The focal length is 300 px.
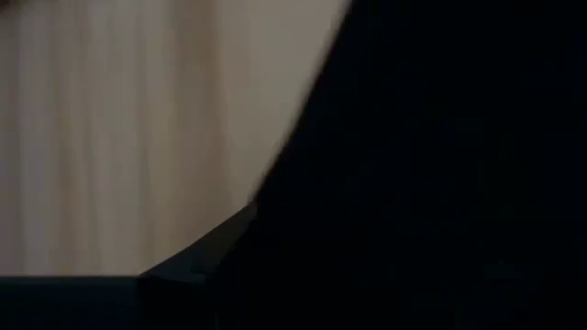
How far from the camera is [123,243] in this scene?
0.167m

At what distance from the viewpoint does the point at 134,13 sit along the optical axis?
178 millimetres

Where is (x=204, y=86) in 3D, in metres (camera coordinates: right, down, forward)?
(-0.050, -0.045, 0.163)

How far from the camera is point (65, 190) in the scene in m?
0.179

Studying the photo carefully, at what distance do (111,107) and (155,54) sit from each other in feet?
0.136

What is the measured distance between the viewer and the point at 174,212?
16.1cm

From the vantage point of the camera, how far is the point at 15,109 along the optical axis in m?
0.193

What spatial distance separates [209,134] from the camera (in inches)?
6.31

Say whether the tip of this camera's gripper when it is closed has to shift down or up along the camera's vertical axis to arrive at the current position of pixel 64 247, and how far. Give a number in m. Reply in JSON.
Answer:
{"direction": "down", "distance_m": 0.029}

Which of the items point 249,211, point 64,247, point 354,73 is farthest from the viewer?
point 64,247

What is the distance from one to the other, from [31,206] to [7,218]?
0.066 ft

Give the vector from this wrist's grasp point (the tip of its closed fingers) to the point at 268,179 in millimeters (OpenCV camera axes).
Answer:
(-24, -13, 47)

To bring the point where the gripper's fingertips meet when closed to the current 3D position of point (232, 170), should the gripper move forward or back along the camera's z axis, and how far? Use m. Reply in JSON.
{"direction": "forward", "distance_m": 0.046}

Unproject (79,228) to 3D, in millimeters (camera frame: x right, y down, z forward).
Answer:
(-129, 36, 175)

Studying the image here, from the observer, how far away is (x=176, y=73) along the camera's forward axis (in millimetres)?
168

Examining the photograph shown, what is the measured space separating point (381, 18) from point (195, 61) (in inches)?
3.98

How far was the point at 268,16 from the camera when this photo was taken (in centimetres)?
15.8

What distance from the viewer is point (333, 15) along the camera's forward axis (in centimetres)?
15.0

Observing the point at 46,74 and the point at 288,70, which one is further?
the point at 46,74

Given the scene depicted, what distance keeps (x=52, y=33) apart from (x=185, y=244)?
0.165 meters

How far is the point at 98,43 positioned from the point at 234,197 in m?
0.132

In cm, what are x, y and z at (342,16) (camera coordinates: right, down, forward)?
(2.4, -7.6, 14.9)

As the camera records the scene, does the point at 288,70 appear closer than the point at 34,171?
Yes

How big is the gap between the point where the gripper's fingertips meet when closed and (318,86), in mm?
72

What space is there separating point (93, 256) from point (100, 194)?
1.41 inches

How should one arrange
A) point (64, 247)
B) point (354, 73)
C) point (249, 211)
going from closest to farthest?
1. point (249, 211)
2. point (354, 73)
3. point (64, 247)
